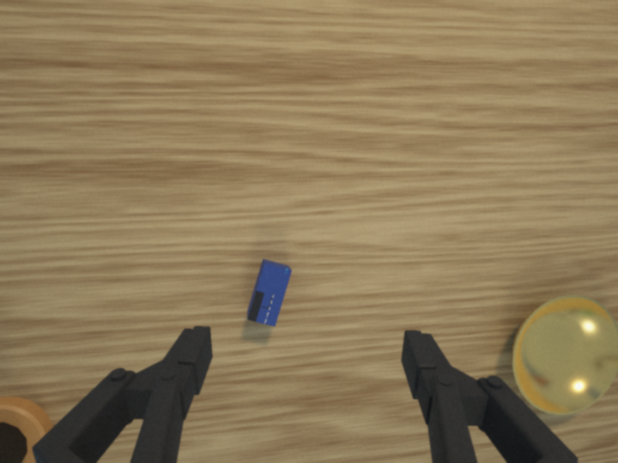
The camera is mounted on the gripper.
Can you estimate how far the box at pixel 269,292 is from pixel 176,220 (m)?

Approximately 0.129 m.

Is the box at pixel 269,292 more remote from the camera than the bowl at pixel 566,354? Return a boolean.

False

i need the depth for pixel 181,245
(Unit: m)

Approximately 0.454 m.

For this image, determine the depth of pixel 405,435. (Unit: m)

Approximately 0.515 m.

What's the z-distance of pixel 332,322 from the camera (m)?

Approximately 0.489 m.

